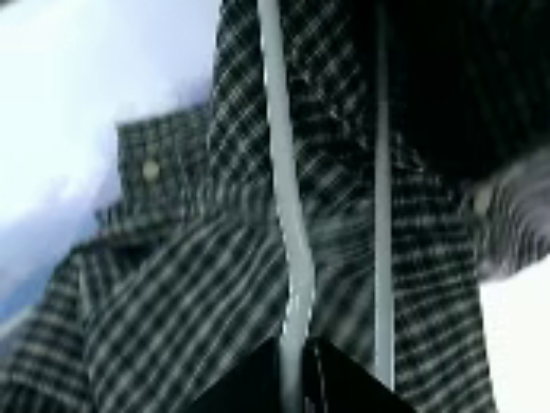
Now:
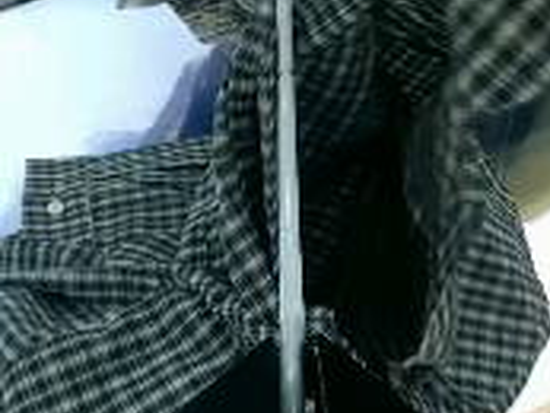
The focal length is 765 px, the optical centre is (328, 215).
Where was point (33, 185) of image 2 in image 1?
[127, 152]
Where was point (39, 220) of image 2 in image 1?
[137, 186]
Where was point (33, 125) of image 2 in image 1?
[118, 88]
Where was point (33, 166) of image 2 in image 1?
[125, 132]
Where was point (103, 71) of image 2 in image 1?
[177, 24]
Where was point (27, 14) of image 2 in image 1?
out of view
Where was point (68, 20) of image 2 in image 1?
out of view
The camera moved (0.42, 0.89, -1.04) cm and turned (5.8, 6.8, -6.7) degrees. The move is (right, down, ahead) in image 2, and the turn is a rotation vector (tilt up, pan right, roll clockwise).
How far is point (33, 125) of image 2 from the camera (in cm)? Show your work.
Match in image 1: (118, 88)
Lens distortion: small
Corrected for the turn = (118, 88) rotated by (-5.8, -6.8, 6.7) degrees = (33, 133)
Shift in y = 133 - 125 = 8 px, too small to triangulate
Estimated depth ≈ 66.1 cm
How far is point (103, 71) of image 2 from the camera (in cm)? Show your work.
Match in image 1: (177, 24)
Lens distortion: small
Corrected for the turn = (177, 24) rotated by (-5.8, -6.8, 6.7) degrees = (104, 78)
Shift in y = 78 - 71 = 7 px, too small to triangulate
Estimated depth ≈ 72.9 cm
